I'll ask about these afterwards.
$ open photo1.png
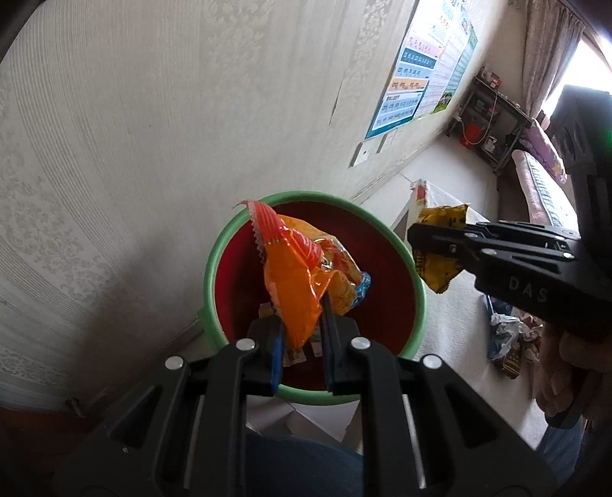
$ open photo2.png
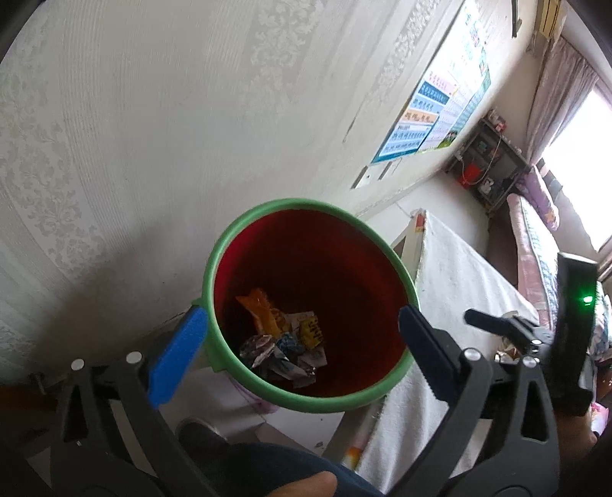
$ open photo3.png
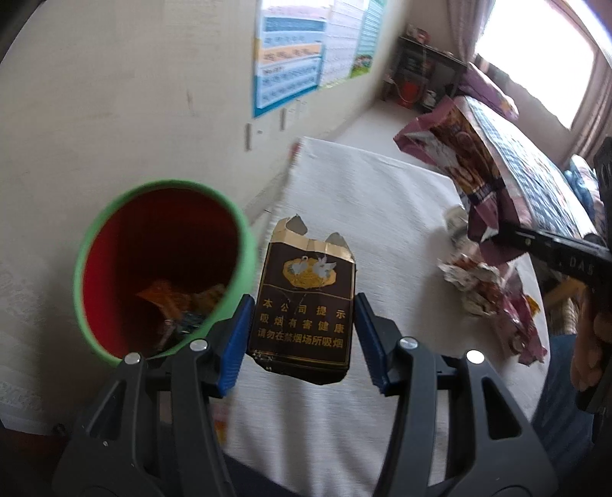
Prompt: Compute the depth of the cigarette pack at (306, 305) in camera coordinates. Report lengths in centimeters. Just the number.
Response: 11.2

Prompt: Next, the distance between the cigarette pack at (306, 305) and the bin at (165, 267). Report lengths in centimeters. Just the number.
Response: 34.7

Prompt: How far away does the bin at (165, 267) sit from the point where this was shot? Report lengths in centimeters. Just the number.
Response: 35.8

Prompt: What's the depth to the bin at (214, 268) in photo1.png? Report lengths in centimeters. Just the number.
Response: 22.9

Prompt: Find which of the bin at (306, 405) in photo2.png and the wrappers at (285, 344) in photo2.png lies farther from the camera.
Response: wrappers

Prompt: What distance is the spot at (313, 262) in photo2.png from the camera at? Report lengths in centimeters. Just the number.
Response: 36.7

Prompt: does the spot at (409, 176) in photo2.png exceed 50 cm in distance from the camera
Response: Yes

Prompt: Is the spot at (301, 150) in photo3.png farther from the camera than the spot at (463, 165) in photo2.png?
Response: No

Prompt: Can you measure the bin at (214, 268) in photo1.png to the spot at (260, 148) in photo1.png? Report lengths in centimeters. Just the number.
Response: 19.1

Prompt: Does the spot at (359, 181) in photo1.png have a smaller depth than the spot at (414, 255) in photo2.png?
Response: No

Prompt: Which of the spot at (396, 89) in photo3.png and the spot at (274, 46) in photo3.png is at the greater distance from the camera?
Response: spot at (396, 89) in photo3.png

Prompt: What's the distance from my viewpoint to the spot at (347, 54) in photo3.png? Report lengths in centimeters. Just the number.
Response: 81.7

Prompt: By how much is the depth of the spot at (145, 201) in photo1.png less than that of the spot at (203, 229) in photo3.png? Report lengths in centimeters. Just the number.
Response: 9.7

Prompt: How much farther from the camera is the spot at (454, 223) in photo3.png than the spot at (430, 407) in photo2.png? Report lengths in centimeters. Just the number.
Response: 9.7

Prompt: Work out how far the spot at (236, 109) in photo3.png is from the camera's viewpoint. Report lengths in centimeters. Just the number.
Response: 48.6

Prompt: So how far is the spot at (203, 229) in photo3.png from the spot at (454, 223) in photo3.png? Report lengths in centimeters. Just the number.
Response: 37.5

